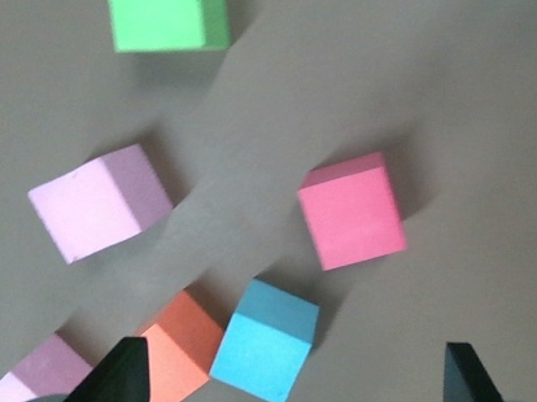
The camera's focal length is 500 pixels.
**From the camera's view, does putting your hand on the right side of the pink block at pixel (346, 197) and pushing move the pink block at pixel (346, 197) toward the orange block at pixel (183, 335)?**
yes

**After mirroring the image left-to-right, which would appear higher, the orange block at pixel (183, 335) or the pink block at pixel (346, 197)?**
the pink block

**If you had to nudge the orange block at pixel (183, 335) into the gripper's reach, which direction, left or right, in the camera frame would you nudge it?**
right

